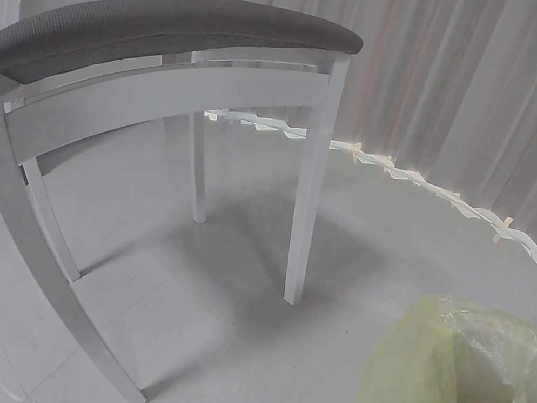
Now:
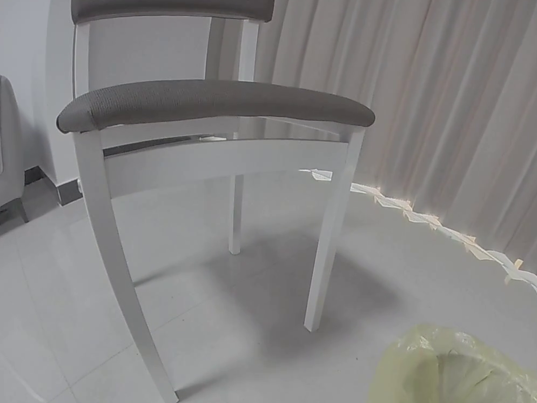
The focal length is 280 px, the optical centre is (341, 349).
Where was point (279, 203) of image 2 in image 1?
[248, 164]
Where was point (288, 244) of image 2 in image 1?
[260, 208]
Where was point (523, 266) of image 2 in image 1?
[513, 224]
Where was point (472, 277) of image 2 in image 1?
[462, 237]
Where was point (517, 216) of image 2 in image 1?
[506, 172]
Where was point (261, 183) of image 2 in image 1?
[227, 144]
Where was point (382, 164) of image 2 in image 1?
[361, 118]
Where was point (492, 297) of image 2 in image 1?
[484, 258]
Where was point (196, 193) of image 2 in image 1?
[156, 161]
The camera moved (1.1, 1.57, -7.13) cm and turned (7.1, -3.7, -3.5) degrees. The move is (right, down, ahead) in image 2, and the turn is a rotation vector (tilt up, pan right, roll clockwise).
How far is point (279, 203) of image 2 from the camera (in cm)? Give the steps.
In image 1: (248, 164)
Lens distortion: too large to triangulate
Depth ~ 108.6 cm
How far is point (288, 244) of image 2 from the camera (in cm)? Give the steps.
In image 1: (260, 208)
Lens distortion: too large to triangulate
Depth ~ 86.7 cm
